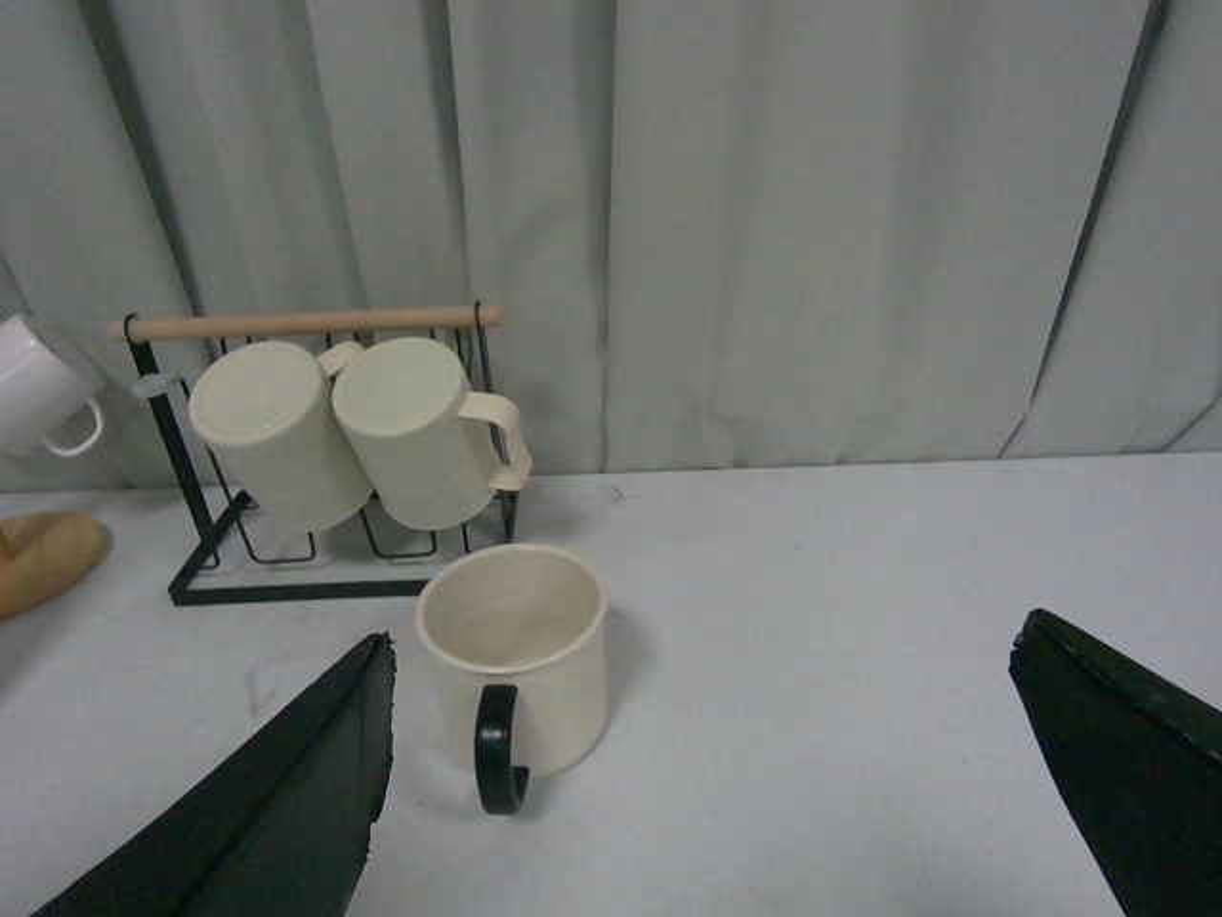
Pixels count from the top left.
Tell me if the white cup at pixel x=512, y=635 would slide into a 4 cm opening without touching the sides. Nope
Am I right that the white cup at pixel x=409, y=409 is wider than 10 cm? Nope
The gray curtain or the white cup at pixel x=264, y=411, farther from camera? The gray curtain
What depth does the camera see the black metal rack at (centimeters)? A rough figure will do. 48 cm
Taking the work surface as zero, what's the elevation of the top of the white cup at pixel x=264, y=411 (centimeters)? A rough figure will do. 17 cm
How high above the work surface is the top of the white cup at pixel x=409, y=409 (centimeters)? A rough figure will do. 17 cm
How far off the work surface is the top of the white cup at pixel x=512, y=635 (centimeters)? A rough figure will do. 9 cm
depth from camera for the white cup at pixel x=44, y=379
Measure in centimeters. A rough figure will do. 46 cm
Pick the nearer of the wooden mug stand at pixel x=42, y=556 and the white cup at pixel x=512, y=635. The white cup
